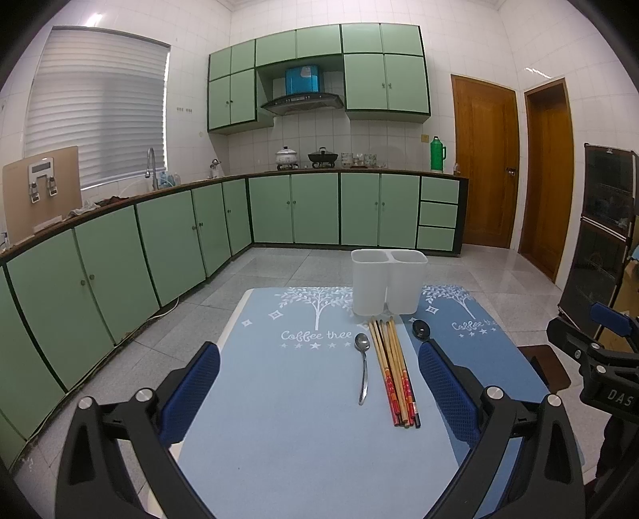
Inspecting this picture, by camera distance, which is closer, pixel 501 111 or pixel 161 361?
pixel 161 361

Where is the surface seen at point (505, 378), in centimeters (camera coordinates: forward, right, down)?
(29.8, 31.6, 18.2)

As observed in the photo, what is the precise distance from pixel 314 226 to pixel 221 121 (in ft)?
5.29

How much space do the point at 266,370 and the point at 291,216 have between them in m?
2.14

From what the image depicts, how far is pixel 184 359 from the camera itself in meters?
1.05

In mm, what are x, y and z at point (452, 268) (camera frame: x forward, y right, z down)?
(1929, 1169, -24)

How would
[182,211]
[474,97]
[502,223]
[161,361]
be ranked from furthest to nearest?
[502,223]
[474,97]
[182,211]
[161,361]

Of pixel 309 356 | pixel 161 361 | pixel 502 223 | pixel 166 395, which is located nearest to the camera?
pixel 166 395

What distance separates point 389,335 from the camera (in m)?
0.44

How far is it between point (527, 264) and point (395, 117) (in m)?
2.12

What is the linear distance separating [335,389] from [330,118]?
109.02 inches

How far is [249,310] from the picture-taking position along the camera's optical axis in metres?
0.54

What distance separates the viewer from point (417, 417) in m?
0.27

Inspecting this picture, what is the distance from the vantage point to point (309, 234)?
241.7 cm

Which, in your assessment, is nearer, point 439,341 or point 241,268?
point 439,341

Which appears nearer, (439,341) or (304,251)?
(439,341)

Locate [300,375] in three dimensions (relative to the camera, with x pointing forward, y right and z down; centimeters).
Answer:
(36.2, -3.0, 16.5)

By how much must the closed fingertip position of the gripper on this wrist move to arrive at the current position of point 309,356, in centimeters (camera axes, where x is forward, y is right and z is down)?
(27.1, -1.6, 11.1)

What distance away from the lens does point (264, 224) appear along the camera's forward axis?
248.1cm

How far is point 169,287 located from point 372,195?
5.991 feet

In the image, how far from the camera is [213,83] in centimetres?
198.7

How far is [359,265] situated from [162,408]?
1.383ft

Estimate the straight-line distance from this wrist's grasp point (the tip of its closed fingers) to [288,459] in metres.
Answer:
0.22

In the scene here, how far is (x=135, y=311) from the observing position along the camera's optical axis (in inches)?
45.87

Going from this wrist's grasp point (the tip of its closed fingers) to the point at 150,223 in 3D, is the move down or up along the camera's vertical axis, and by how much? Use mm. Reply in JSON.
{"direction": "up", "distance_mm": 331}

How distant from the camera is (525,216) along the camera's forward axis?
211.3 cm

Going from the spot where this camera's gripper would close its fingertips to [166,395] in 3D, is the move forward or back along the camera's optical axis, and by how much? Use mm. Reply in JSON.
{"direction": "back", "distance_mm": 64}
